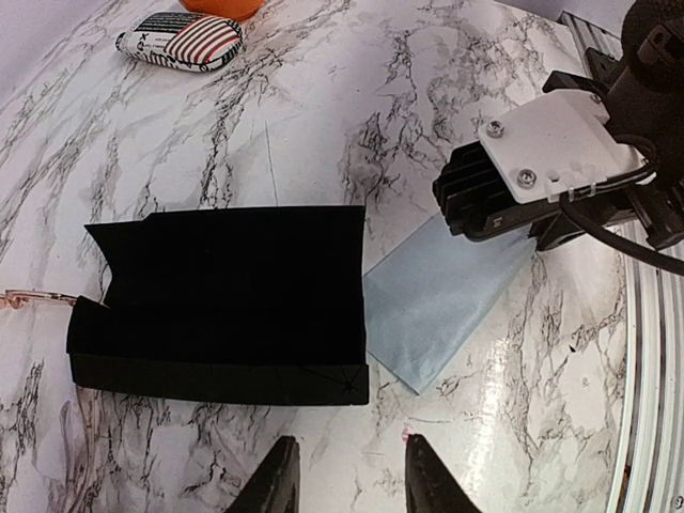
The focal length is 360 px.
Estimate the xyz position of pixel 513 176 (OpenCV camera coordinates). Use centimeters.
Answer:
(5.9, -3.1, 11.7)

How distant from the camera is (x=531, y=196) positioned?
0.372 ft

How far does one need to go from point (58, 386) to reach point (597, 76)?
1.892 feet

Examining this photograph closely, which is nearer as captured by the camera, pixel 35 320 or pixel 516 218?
pixel 516 218

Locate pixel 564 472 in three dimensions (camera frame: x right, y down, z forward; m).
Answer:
(0.129, 0.124, 0.164)

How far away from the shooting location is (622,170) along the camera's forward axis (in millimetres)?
106

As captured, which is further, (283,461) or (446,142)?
(446,142)

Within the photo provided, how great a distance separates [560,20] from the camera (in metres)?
0.402

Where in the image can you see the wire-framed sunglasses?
(27, 300)

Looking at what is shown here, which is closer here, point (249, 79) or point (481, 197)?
point (481, 197)

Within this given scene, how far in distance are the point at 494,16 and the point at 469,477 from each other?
47.4 centimetres

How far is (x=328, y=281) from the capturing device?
19.6 centimetres

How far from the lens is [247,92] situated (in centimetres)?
27.4

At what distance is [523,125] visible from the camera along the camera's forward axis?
123 mm

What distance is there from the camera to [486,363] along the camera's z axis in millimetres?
191

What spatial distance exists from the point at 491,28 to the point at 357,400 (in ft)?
1.354

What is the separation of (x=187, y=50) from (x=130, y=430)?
0.297 metres

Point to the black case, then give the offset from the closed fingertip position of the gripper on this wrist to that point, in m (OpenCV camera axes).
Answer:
(224, 305), offset (-0.070, -0.030, 0.101)

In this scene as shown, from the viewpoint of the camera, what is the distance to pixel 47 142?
10.10 inches
